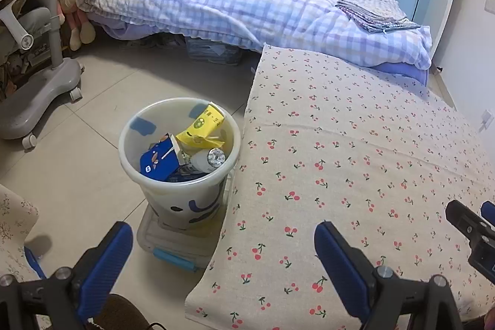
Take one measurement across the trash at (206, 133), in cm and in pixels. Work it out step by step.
True size: about 6.0 cm
Edge pixels: (191, 148), (224, 117)
Size in the image = sqrt((224 - 191)^2 + (148 - 117)^2) = 45 px
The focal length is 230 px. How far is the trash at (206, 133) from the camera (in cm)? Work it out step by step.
Depth = focal length * true size / size in the image = 230 * 6.0 / 45 = 30.7 cm
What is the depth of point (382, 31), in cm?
41.3
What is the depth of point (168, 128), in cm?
42.4
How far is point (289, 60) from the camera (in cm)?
48.6
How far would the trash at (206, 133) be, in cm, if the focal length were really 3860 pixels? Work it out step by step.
Depth = focal length * true size / size in the image = 3860 * 6.0 / 45 = 514.7 cm
